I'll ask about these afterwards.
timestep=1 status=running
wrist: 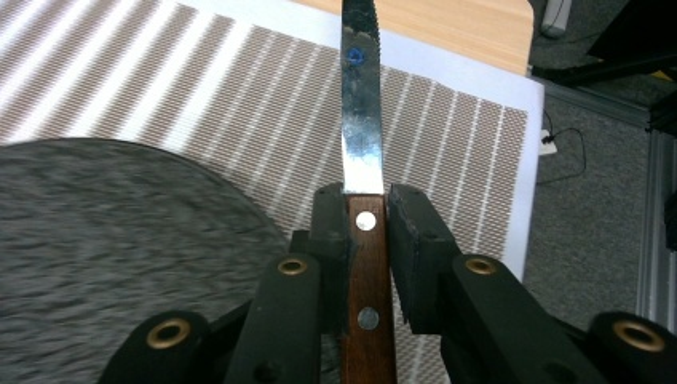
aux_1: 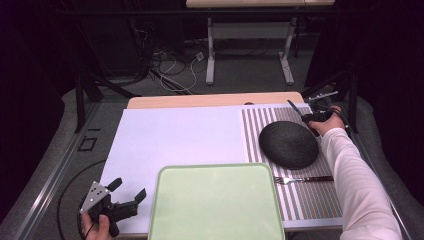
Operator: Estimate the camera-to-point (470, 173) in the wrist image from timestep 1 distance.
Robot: 0.165 m
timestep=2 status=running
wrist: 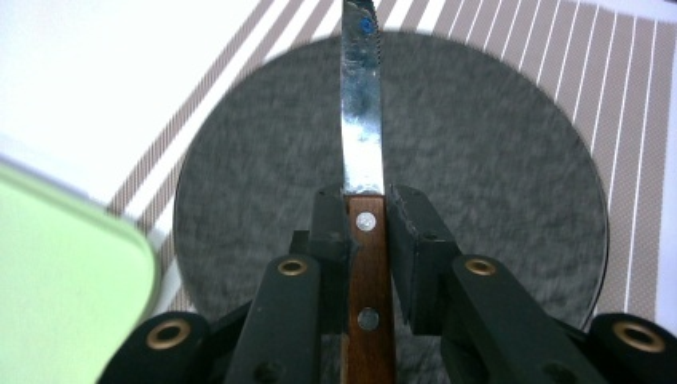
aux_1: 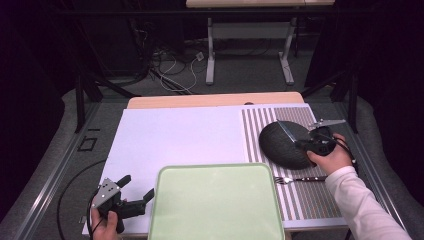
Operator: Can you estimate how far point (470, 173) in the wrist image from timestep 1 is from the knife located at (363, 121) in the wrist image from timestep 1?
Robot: 0.087 m
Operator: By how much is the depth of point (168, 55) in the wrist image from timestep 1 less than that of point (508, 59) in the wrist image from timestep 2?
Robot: 0.047 m
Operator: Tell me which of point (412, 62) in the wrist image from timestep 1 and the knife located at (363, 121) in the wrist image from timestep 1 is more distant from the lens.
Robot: point (412, 62) in the wrist image from timestep 1
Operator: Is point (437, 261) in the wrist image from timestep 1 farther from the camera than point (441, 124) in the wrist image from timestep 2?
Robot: nope
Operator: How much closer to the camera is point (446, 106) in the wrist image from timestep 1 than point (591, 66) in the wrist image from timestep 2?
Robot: 0.047 m
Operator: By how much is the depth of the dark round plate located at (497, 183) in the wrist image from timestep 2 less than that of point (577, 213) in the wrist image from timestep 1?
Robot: 0.685 m
